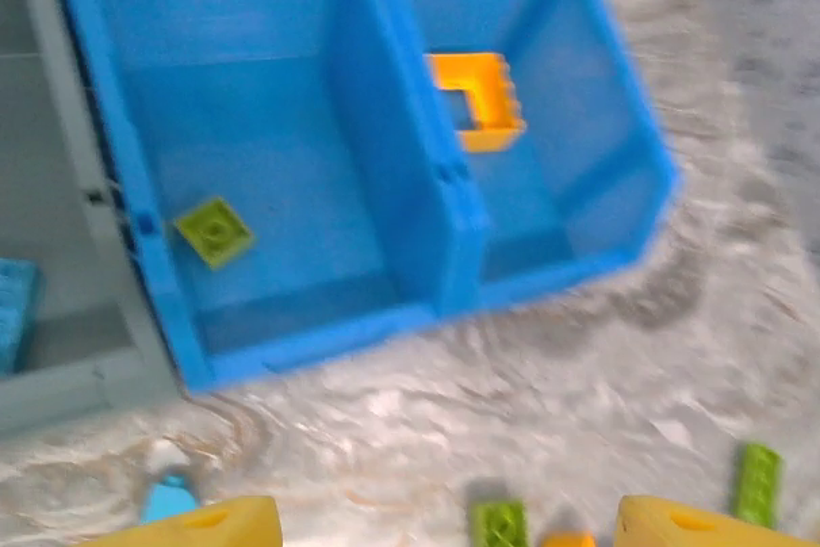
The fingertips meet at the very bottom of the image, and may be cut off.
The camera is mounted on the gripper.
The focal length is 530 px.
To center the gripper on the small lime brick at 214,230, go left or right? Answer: Left
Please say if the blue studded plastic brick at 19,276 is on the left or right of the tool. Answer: Left
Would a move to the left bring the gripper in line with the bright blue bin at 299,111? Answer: Yes
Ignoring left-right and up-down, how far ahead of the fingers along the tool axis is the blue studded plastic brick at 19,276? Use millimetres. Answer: 191 mm
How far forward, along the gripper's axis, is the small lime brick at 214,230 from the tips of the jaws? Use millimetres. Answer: 241 mm
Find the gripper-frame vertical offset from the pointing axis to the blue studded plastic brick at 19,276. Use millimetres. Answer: 25 mm down
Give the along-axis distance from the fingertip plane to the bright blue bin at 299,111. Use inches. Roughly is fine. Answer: 13 in
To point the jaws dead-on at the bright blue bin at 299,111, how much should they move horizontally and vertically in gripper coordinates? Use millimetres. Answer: 104 mm left, then 47 mm up
